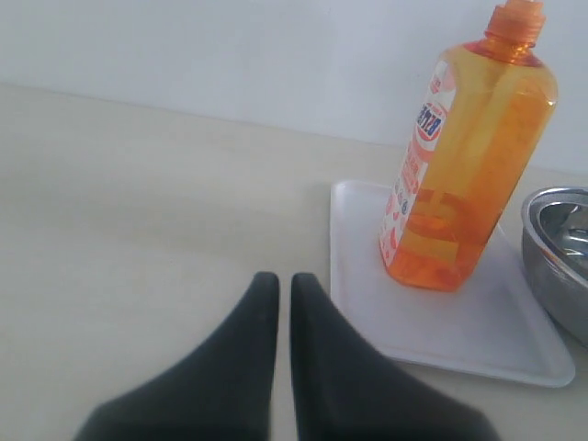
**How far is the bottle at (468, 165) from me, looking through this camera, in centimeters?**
35.0 cm

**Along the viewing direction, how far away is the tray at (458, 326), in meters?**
0.388 m

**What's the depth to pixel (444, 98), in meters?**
0.338 m

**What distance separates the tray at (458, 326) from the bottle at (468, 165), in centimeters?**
14.0 cm

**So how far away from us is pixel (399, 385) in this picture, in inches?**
2.4 in

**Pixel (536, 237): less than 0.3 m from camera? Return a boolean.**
False

